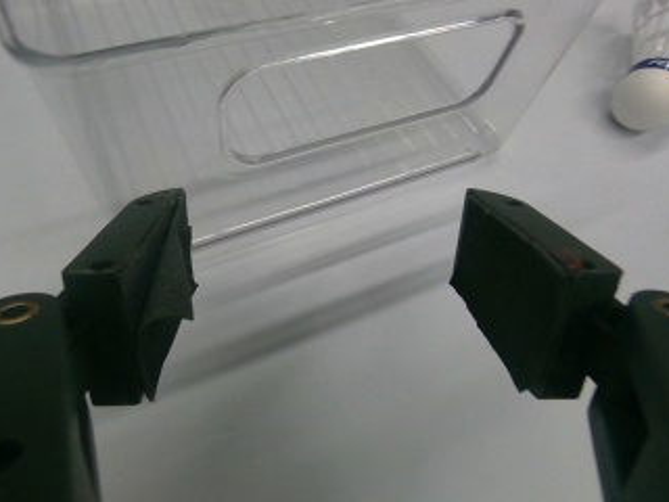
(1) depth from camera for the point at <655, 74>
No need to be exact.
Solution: Its depth is about 19 cm.
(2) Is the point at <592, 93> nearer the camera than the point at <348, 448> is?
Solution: no
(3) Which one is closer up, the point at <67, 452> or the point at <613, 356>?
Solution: I'd say the point at <67, 452>.
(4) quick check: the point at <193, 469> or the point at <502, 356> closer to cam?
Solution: The point at <502, 356> is closest.
